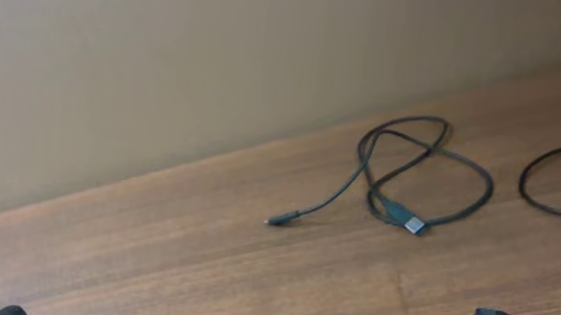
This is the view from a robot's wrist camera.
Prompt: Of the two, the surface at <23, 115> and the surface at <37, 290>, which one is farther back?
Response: The surface at <23, 115> is further.

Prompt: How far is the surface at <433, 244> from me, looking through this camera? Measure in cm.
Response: Roughly 38.1 centimetres.

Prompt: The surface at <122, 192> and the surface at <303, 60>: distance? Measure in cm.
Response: Just about 29.9 centimetres.

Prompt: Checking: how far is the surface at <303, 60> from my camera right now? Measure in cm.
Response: It's 60.3 centimetres away.

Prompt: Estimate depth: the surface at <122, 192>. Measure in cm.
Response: The camera is 61.4 centimetres from the surface at <122, 192>.

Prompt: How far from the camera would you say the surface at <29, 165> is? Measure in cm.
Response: Roughly 65.1 centimetres.

